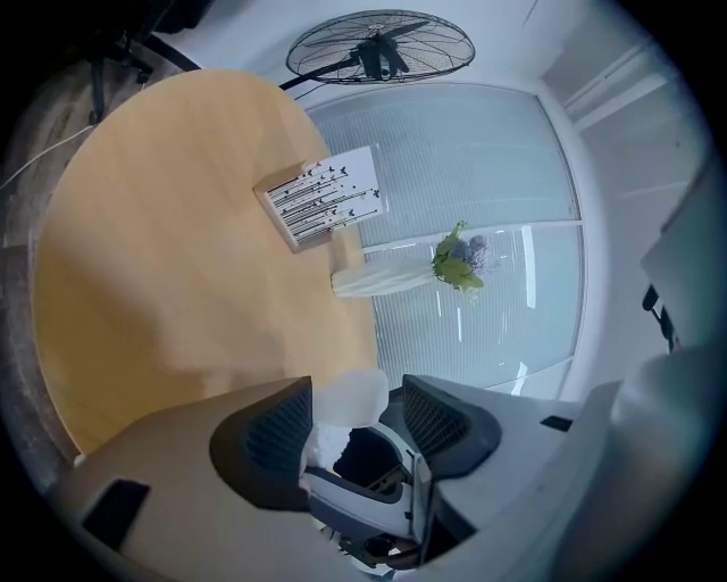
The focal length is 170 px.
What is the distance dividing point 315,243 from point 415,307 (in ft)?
2.794

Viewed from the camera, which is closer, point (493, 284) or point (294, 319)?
point (294, 319)

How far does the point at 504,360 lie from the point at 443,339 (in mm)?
530

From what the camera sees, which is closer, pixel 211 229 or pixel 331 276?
pixel 211 229

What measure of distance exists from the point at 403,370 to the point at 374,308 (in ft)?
1.500

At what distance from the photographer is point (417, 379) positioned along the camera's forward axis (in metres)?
0.087

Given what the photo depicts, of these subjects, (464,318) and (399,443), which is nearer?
(399,443)

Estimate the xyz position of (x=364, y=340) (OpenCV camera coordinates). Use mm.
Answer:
(1, 181, 588)

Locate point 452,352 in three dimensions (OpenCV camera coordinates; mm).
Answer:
(567, 409, 987)

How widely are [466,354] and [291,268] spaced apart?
1164 mm

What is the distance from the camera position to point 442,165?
32.43 inches

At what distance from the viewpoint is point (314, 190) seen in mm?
180

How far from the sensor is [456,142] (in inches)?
30.73

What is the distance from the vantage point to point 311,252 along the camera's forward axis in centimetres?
28.8

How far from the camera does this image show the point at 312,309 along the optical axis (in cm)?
26.2

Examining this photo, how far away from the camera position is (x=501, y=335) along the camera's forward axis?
92.7cm

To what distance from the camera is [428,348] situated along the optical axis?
100.0cm

